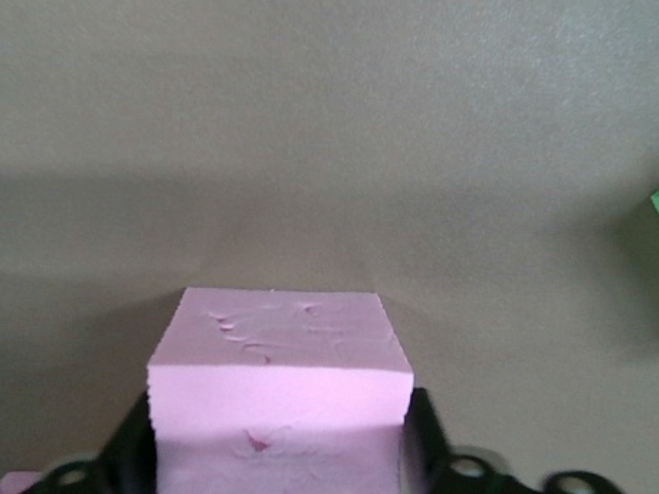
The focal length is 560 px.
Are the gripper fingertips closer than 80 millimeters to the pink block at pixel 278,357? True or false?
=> True.
